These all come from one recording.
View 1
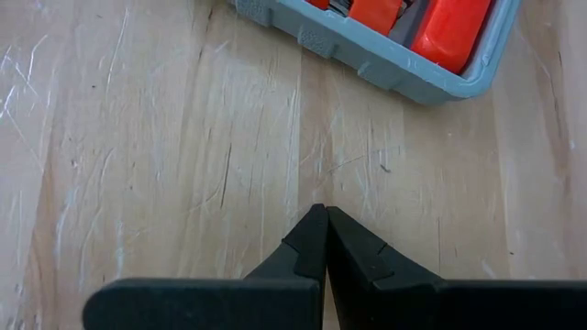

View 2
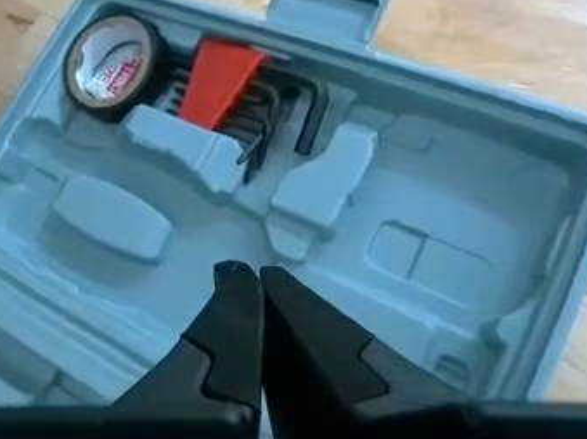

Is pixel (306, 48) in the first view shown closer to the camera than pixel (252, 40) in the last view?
Yes
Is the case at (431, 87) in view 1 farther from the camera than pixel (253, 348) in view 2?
Yes
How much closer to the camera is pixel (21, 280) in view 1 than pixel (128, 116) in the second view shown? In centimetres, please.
11.8 centimetres
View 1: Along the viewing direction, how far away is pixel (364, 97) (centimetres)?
11.7 centimetres
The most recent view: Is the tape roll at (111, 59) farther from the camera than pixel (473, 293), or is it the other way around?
The tape roll at (111, 59)
